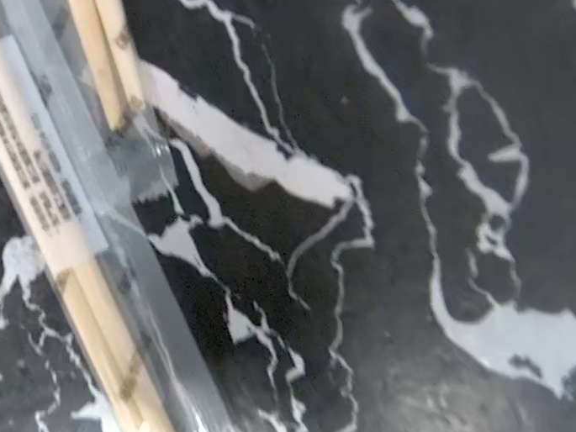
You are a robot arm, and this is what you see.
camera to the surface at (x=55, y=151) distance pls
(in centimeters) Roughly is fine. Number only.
11
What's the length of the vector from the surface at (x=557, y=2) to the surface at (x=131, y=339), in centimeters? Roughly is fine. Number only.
10
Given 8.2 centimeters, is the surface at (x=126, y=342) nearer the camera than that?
no
